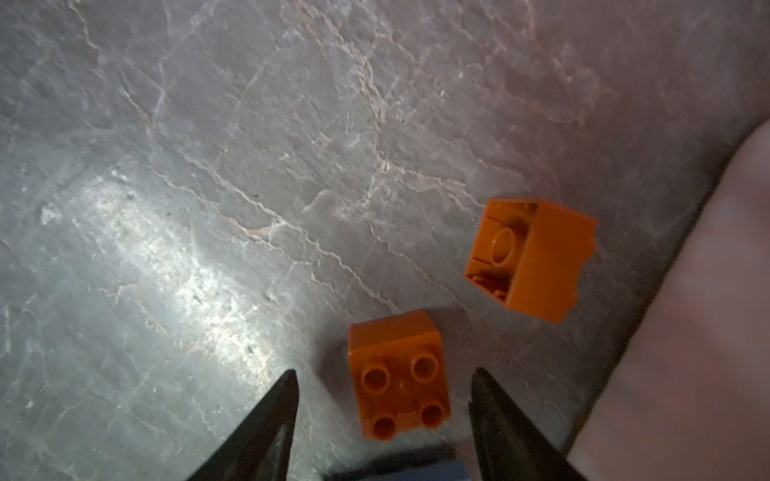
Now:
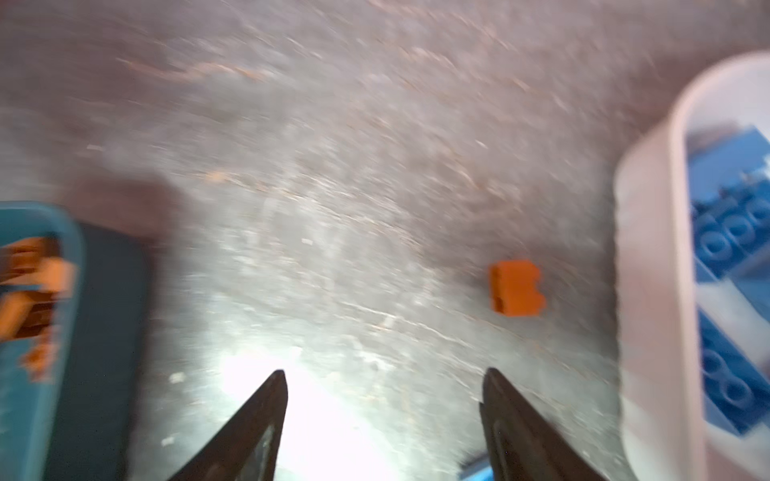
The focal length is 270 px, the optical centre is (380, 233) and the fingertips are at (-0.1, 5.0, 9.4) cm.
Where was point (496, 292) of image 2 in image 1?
[499, 254]
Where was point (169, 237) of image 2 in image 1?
out of view
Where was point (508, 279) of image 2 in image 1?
[538, 243]
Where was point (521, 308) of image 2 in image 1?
[541, 305]
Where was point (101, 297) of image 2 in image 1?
out of view
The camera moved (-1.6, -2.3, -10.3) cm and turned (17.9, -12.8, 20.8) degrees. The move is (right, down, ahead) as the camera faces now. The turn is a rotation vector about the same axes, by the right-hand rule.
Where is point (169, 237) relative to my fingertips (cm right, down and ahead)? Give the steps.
Same point in image 1: out of view, so can't triangulate
Depth ≈ 24.3 cm
Right of the camera = (x - centre x) * depth / focal length = (169 - 380) * 24.3 / 270 = -19.0 cm
Down from the camera = (y - centre y) * depth / focal length = (237 - 233) * 24.3 / 270 = 0.4 cm
From the fingertips = (right, down, depth) - fingertips = (-19.0, 0.4, 24.3) - (-0.1, 5.0, 9.4) = (-18.9, -4.6, 14.9) cm
Between the fingers? no
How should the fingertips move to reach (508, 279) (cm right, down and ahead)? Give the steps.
Same point in image 1: (538, 243)
Lens distortion: small
With the camera's turn undone = (538, 243) rotated by (-17.9, 12.8, -20.8) degrees = (647, 256)
Disparity in x = 647 - 508 = 139 px
Pixels from centre = 647 - 380 = 267 px
Depth = (focal length * move right - pixels from centre * move ahead) / disparity = (270 * (-1.6) - 267 * (-10.3)) / 139 = (-432 - (-2750.1)) / 139 = 2318.1 / 139 = 16.7 cm
Right of the camera ≈ 8.0 cm
Down from the camera ≈ 2.7 cm
From the fingertips = (right, down, depth) - fingertips = (8.0, 2.7, 16.7) - (-0.1, 5.0, 9.4) = (8.1, -2.3, 7.3) cm
Between the fingers? no
